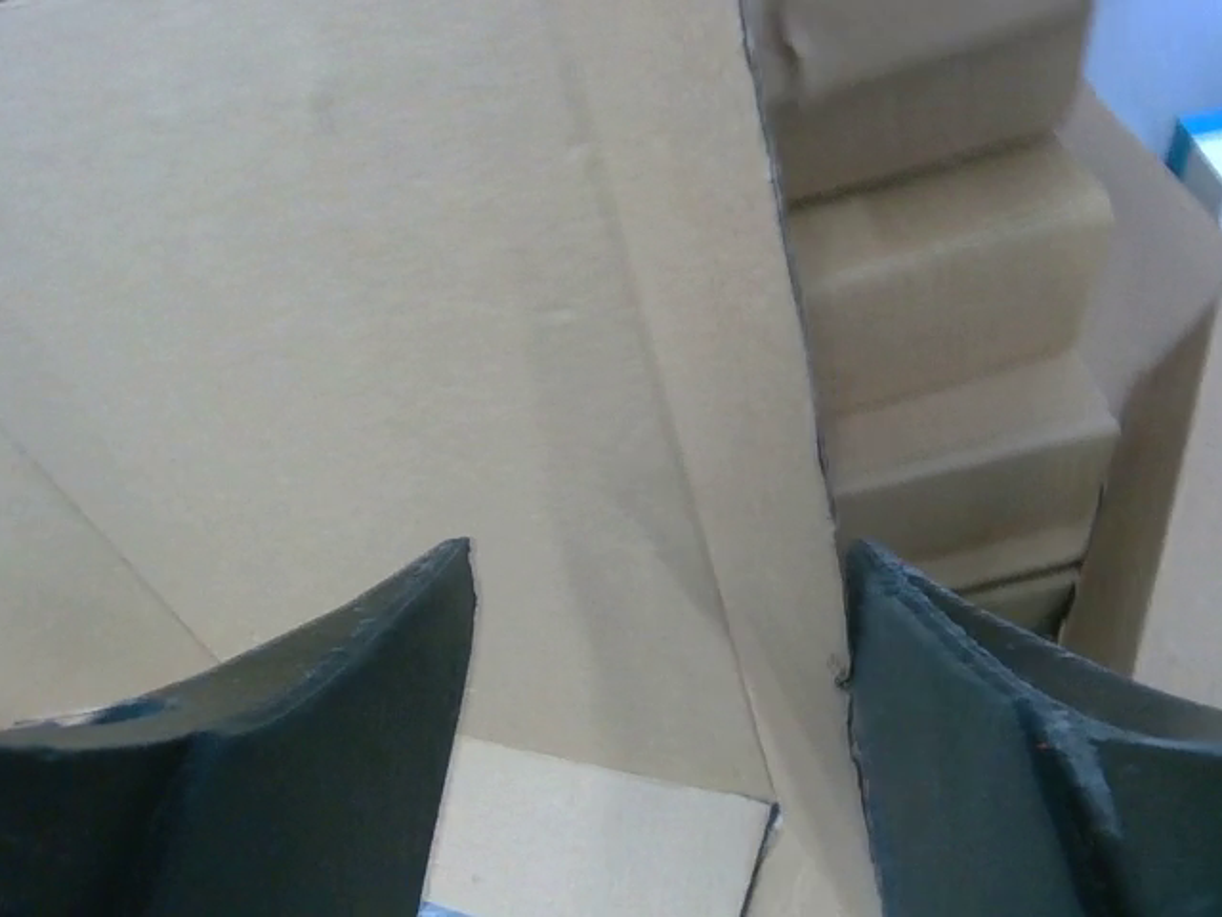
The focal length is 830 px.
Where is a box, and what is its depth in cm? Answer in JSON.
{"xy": [928, 306], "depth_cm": 20.6}
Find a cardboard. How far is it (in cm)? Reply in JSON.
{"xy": [969, 467], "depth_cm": 22.0}
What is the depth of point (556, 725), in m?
0.295
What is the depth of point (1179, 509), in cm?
19.8
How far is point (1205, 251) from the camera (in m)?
0.312
